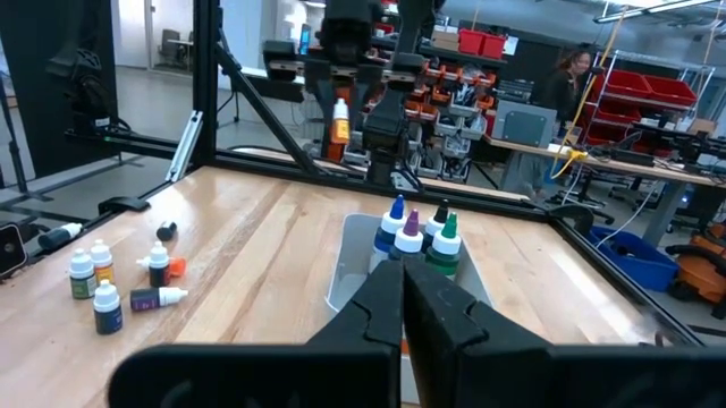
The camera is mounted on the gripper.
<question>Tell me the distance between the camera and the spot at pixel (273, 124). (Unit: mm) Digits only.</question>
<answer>704</answer>
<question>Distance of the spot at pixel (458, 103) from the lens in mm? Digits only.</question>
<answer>2137</answer>
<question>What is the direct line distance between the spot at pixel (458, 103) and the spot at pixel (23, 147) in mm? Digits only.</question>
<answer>2539</answer>
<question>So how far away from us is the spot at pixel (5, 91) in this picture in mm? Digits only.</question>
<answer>1845</answer>
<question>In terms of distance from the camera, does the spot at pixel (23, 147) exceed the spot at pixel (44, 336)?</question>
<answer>Yep</answer>
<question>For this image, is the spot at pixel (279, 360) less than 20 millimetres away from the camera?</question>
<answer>Nope</answer>
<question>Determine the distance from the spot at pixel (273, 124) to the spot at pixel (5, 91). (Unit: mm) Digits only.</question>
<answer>2042</answer>
